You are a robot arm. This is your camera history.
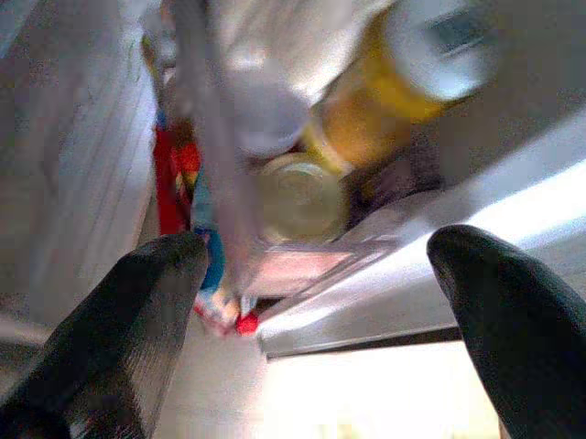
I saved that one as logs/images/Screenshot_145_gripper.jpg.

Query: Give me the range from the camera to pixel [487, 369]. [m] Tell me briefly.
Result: Looking through the camera, pixel [487, 369] is about 0.078 meters away.
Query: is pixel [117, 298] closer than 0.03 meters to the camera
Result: No.
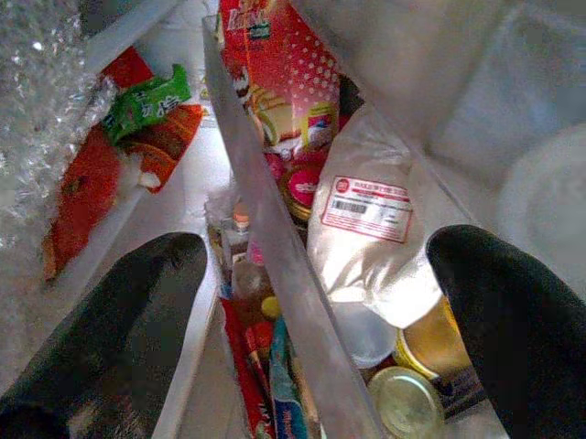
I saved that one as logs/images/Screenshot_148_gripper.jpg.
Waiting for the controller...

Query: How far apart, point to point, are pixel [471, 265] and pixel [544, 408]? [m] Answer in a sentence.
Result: The segment joining pixel [471, 265] and pixel [544, 408] has a length of 0.030 meters.
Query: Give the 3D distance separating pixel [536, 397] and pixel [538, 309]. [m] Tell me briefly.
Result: distance from pixel [536, 397] to pixel [538, 309] is roughly 0.015 meters
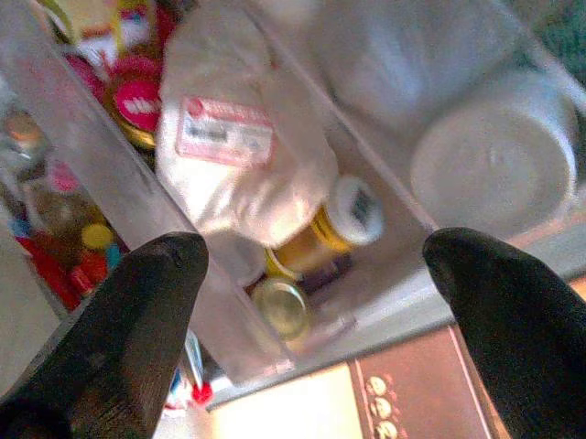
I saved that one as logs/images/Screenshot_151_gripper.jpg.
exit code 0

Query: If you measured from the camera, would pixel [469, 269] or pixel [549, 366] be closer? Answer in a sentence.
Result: Between pixel [469, 269] and pixel [549, 366], the one more in the foreground is pixel [549, 366].
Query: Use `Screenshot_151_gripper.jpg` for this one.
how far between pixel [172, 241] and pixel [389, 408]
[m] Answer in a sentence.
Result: The direct distance between pixel [172, 241] and pixel [389, 408] works out to 0.838 meters.
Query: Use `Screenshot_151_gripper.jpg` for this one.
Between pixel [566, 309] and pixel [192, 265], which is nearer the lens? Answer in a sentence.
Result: Of pixel [192, 265] and pixel [566, 309], nearest the camera position is pixel [566, 309].
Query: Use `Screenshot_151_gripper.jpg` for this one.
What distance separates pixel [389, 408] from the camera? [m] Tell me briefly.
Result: From the lens, pixel [389, 408] is about 0.788 meters away.
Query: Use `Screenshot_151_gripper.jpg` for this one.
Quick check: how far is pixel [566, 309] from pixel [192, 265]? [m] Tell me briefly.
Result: The estimated distance from pixel [192, 265] to pixel [566, 309] is 0.078 meters.
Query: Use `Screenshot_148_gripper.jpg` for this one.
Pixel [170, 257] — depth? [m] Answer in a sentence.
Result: From the look of it, pixel [170, 257] is 0.080 meters from the camera.
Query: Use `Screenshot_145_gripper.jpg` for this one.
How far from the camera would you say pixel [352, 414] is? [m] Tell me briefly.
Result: Along the camera's viewing axis, pixel [352, 414] is 0.755 meters out.
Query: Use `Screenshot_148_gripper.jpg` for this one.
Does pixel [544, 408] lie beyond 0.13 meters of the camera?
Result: No.
